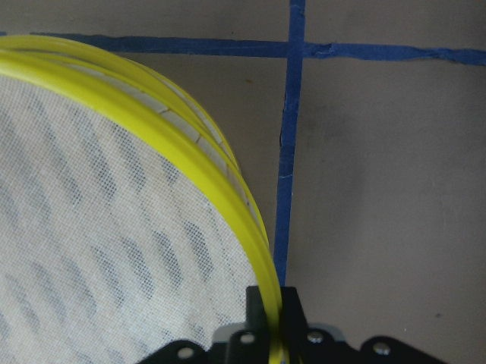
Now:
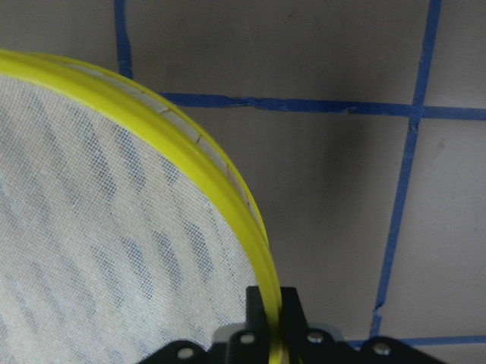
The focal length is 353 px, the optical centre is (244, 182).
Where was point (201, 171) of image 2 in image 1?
moved
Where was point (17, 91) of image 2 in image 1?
moved
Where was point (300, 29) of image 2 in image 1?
out of view
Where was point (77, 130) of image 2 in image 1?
moved
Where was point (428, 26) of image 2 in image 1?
out of view
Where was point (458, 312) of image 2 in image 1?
out of view
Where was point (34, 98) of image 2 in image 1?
moved
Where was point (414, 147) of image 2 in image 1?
out of view
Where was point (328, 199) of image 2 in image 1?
out of view
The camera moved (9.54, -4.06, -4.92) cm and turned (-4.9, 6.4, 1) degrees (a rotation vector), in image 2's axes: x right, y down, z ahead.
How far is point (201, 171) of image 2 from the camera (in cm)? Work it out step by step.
Match in image 1: it moved, so can't triangulate
Depth by eye ≈ 11.8 cm
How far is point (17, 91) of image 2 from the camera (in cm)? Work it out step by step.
Match in image 1: it moved, so can't triangulate
Depth by eye ≈ 13.0 cm
